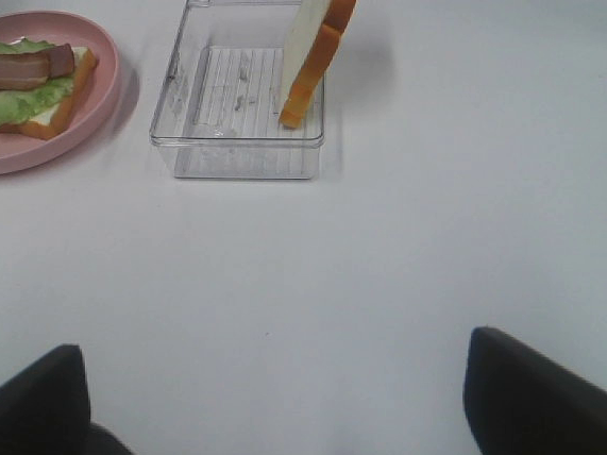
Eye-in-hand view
Question: Determine the lateral and vertical displacement of the end effector required to align it with the sandwich near x=22, y=85 in the gripper's own frame. Answer in centimeters.
Answer: 19.9 cm to the left, 2.9 cm up

Question: what move, relative to the hand itself, reaches the top bread slice near x=322, y=20
Answer in centimeters.
Answer: 4.5 cm to the right, 8.0 cm up, 30.1 cm forward

Question: How much more forward travel do the fingers need to be level with the sandwich near x=22, y=85? Answer in centimeters.
Answer: about 37.4 cm

